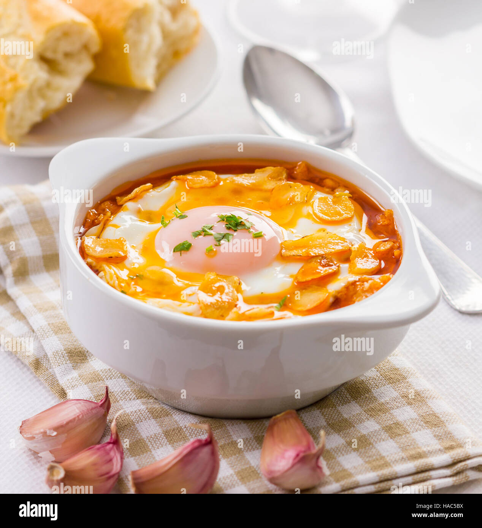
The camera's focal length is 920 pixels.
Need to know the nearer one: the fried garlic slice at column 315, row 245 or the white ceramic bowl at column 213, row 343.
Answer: the white ceramic bowl
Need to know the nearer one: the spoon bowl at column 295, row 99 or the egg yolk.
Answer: the egg yolk
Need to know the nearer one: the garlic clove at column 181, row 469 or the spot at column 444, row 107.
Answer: the garlic clove at column 181, row 469
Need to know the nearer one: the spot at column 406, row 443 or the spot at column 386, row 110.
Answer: the spot at column 406, row 443
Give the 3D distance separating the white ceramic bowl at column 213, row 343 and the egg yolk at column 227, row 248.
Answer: 4.7 centimeters
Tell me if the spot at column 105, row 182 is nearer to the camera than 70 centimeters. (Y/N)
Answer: Y
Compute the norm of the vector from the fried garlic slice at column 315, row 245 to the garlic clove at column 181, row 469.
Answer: 8.7 centimeters
